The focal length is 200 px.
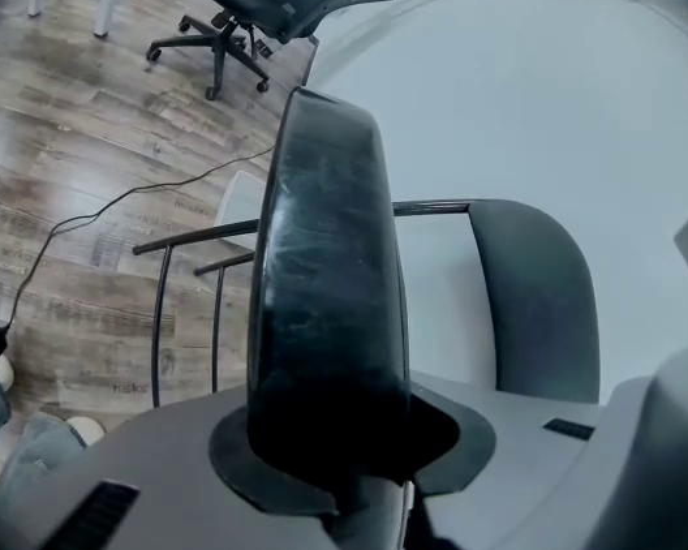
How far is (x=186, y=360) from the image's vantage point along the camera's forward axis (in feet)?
1.756

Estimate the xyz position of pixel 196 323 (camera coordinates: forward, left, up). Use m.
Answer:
(0.582, 0.511, -0.169)

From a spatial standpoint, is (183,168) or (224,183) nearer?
(183,168)

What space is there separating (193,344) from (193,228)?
41.3cm

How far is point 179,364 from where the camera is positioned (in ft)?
1.684

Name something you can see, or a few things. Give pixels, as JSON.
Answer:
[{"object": "seat", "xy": [538, 295]}]

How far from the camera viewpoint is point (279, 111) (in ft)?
3.233

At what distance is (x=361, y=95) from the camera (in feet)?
2.211

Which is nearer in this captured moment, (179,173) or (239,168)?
(179,173)

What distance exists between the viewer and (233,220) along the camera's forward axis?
65.6 cm

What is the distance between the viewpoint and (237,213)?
66.6cm

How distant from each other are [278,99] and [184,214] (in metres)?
0.998

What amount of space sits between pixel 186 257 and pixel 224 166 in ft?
1.423

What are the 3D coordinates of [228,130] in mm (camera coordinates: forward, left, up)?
(734, 550, 680)

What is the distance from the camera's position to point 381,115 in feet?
1.951

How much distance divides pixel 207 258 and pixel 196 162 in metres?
0.406

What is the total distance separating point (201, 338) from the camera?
0.586m
